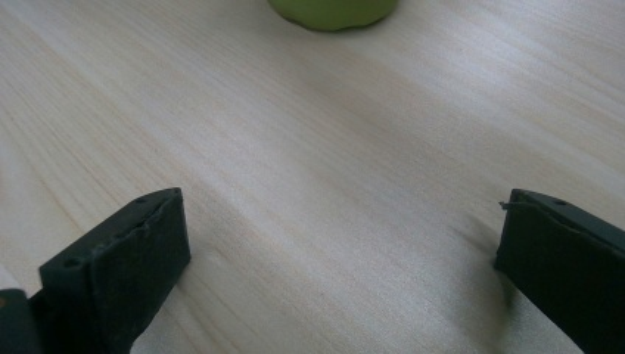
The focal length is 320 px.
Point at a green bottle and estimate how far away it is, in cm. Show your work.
Location: (325, 15)
Endpoints: (282, 15), (386, 15)
Apparent size = 386 - 282 = 104 px
Real size: about 4.5 cm
Distance = focal length * real size / apparent size = 320 * 4.5 / 104 = 13.8 cm
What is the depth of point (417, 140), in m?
0.116
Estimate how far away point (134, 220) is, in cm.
6.5
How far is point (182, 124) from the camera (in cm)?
11.9
